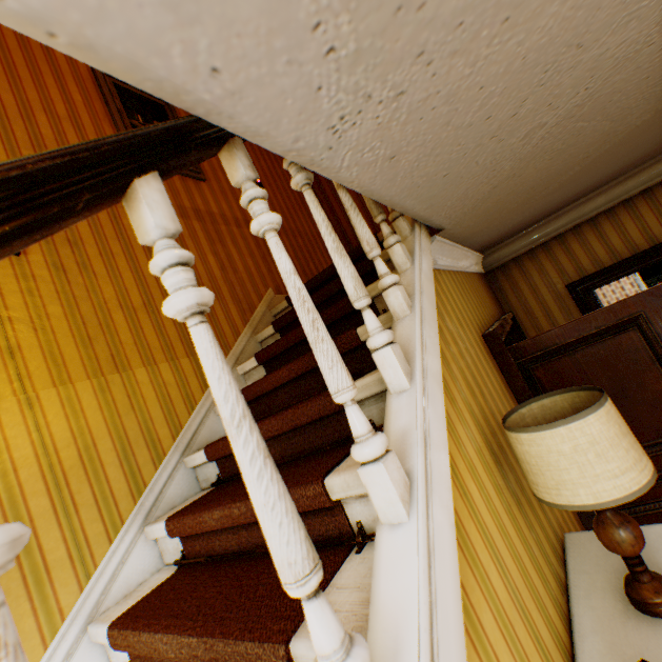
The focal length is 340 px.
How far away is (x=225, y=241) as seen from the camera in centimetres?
334

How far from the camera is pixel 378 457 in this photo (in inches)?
32.5

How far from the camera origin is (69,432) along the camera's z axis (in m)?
1.76

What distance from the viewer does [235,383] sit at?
60 centimetres

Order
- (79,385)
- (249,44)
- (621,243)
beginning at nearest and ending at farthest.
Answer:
(249,44) < (79,385) < (621,243)

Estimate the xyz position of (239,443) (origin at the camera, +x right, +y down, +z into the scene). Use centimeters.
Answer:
(-15, 19, 57)

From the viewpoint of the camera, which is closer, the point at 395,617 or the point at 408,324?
the point at 395,617

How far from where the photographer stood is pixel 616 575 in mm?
1432

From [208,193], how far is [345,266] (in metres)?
2.90

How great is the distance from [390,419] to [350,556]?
0.45 meters

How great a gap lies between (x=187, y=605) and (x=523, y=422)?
5.05ft

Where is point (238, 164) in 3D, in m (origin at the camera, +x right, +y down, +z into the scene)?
(-0.26, -0.46, 0.93)

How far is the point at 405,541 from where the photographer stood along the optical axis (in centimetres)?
76

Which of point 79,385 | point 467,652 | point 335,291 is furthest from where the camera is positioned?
point 335,291

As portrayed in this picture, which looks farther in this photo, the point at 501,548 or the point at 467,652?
the point at 501,548

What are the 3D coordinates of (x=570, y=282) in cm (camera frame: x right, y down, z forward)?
(273, -55, 383)

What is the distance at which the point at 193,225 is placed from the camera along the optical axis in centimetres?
309

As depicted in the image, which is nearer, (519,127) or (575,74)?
(575,74)

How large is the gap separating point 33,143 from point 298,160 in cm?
246

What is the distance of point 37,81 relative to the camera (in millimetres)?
2508

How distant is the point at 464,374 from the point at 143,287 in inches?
87.8

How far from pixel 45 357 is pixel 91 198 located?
1769 mm

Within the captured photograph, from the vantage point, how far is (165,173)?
724 millimetres
